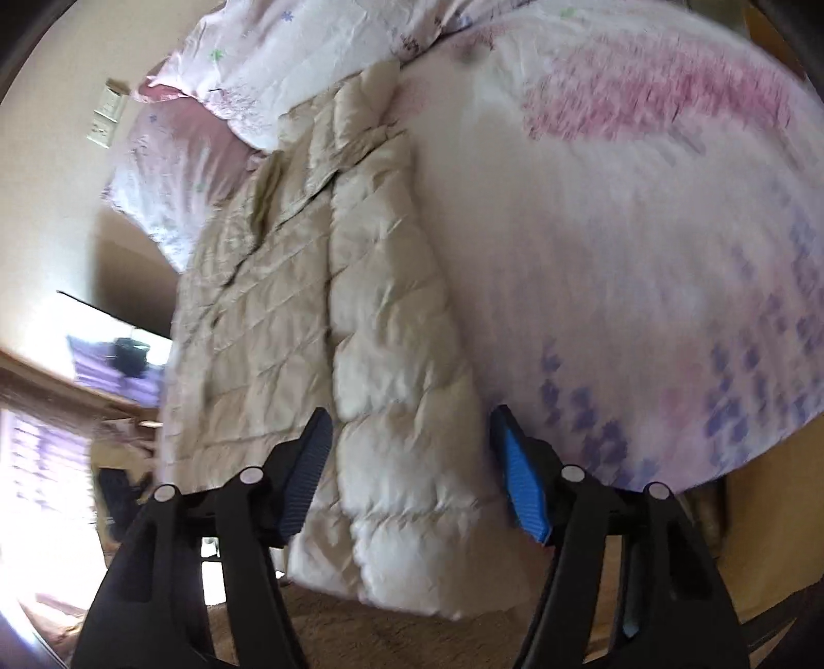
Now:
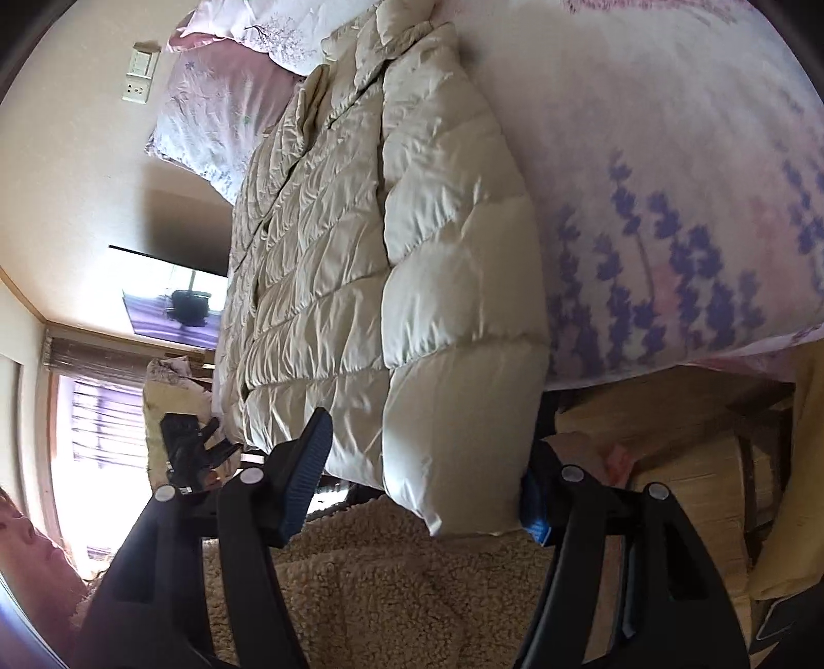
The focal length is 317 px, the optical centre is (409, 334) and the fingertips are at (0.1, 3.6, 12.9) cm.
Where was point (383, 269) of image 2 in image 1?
[333, 423]
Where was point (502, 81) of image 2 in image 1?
[452, 226]
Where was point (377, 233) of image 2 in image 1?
[328, 385]
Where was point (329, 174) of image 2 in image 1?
[278, 296]
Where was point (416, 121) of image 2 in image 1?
[366, 275]
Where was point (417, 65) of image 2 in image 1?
[369, 191]
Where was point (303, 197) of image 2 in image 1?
[251, 309]
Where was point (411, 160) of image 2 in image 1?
[361, 323]
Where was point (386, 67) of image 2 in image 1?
[337, 176]
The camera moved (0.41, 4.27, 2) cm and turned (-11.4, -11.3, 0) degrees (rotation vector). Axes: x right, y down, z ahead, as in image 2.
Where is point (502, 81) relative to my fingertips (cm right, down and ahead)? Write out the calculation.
In image 1: (452, 226)
Lens distortion: too large to triangulate
Estimated depth ≈ 12.0 cm
Right of the camera ≈ 4.8 cm
Down from the camera ≈ -13.2 cm
From the fingertips = (right, down, depth) - fingertips = (4.8, -13.2, 12.0) - (0.1, 3.6, 12.9) = (4.7, -16.8, -0.9) cm
Between the fingers? no
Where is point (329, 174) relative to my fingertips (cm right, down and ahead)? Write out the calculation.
In image 1: (278, 296)
Lens distortion: too large to triangulate
Estimated depth ≈ 18.2 cm
Right of the camera ≈ -5.2 cm
Down from the camera ≈ -10.4 cm
From the fingertips = (right, down, depth) - fingertips = (-5.2, -10.4, 18.2) - (0.1, 3.6, 12.9) = (-5.3, -14.0, 5.3) cm
Between the fingers? no
